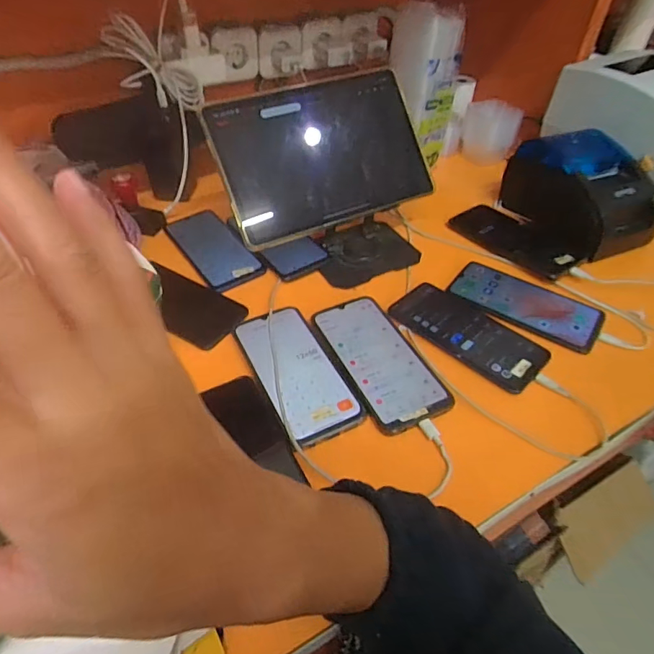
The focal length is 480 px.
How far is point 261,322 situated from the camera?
20.74 inches

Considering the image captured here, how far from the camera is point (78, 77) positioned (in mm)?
695

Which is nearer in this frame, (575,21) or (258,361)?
(258,361)

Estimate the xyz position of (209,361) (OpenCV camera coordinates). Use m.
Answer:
(-0.122, 0.035, 0.497)

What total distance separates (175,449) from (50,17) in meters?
0.834

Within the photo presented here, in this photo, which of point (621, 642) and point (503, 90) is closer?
point (503, 90)

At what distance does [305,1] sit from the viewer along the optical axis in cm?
89.7

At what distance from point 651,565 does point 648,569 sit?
0.046ft

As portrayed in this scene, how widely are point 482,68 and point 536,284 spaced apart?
524mm

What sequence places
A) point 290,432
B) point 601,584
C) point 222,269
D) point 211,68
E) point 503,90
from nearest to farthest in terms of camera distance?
point 290,432, point 222,269, point 211,68, point 503,90, point 601,584

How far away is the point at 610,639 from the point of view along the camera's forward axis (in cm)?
118.2

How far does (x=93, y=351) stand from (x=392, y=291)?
1.569 ft

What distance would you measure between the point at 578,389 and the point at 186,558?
0.780 m

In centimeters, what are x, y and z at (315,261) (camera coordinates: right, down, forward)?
(-1.5, -8.2, 60.5)

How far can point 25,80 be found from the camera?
2.223ft

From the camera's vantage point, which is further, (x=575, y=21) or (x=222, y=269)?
(x=575, y=21)

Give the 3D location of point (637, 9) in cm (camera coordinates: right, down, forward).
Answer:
(65.8, -67.3, 101.6)

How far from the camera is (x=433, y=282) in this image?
581 millimetres

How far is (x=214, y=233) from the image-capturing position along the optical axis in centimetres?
65.3

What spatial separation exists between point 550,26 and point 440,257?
1.433 feet

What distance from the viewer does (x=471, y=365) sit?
19.13 inches

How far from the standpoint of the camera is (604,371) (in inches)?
27.18

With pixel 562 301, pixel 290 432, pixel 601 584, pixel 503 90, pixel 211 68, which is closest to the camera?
pixel 290 432
